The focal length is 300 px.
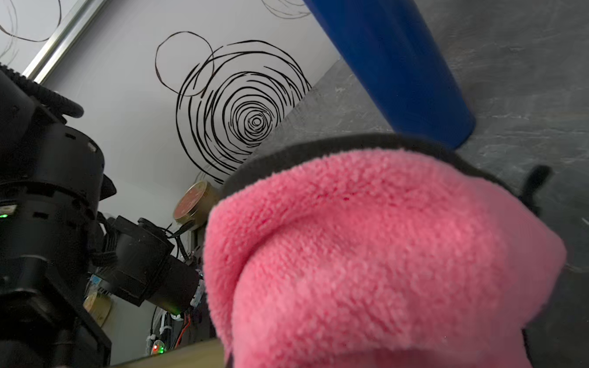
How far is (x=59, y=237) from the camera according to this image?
135mm

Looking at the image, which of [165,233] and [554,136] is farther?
[165,233]

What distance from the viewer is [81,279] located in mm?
142

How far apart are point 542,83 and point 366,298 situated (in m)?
0.30

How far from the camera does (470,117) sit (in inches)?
11.05

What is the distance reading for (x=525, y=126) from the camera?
253 millimetres

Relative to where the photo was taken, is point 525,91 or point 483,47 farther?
point 483,47

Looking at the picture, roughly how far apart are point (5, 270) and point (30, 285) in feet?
0.03

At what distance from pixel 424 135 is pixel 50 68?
627 mm

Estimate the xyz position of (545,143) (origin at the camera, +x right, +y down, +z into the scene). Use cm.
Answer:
(18.5, -2.8, 23.4)

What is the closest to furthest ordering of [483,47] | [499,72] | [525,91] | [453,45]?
[525,91] < [499,72] < [483,47] < [453,45]

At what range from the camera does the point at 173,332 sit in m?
0.41

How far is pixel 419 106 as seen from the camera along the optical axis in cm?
25.9

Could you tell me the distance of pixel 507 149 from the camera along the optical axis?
0.824 feet

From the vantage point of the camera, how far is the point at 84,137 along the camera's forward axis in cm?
17.8

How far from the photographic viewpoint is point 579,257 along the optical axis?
0.18 meters

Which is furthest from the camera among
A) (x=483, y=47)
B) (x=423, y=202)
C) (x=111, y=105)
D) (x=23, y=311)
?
(x=111, y=105)

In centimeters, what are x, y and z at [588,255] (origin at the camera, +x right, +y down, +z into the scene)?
(16.5, 3.7, 18.2)

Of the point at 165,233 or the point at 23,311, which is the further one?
the point at 165,233

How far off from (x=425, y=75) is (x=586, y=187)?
0.12m

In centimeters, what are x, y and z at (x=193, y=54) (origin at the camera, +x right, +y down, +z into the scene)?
(-21.2, -24.9, 58.6)

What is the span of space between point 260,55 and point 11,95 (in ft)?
1.76

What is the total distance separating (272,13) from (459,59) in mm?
398
